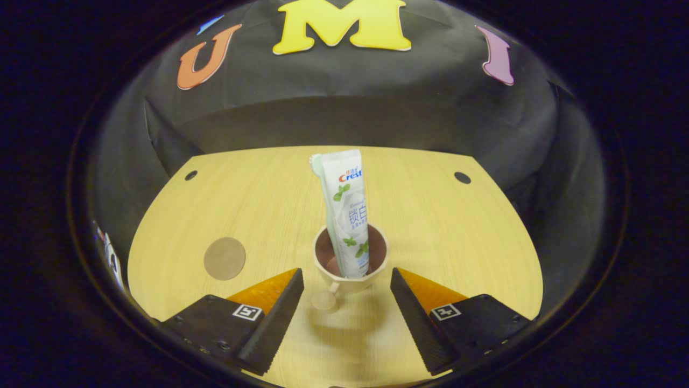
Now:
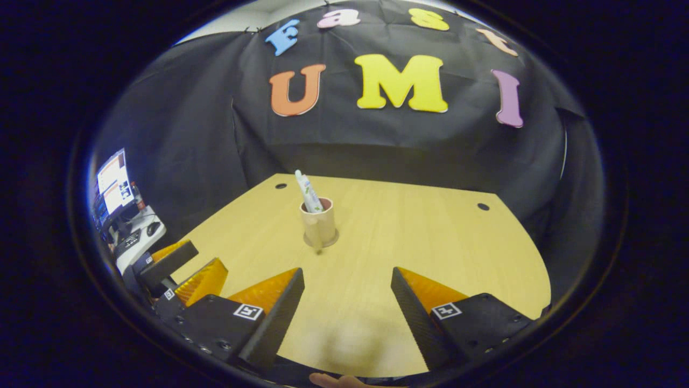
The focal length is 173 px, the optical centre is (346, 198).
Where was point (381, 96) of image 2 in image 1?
[309, 36]
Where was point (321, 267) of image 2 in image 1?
hidden
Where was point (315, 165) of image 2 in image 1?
[226, 139]
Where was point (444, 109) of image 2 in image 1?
[406, 47]
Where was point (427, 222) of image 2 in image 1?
[385, 209]
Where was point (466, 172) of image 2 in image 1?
[435, 129]
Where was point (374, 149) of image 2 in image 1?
[297, 103]
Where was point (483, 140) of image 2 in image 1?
[460, 91]
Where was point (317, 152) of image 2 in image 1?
[226, 122]
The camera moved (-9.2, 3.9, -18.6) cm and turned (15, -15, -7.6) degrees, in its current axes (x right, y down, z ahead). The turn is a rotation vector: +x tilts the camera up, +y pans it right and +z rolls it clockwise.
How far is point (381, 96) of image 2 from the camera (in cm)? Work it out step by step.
In image 1: (309, 36)
Lens distortion: too large to triangulate
Depth by eye ≈ 52.5 cm
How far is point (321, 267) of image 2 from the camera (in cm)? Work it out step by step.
In image 1: hidden, so can't triangulate
Depth by eye ≈ 34.5 cm
